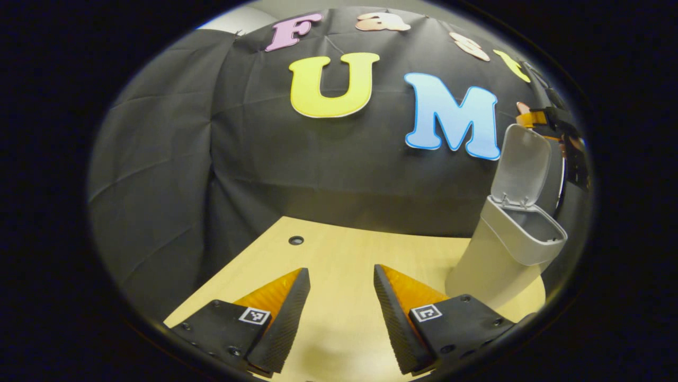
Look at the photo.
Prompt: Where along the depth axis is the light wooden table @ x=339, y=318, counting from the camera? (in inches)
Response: Around 11.8 in.

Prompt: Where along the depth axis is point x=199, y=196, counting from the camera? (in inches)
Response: Around 26.3 in.

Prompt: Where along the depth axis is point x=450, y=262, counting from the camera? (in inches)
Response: Around 18.0 in.

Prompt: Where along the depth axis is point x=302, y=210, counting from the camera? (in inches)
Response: Around 27.3 in.

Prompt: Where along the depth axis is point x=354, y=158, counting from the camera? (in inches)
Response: Around 22.0 in.

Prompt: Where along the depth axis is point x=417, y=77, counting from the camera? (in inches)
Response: Around 15.5 in.

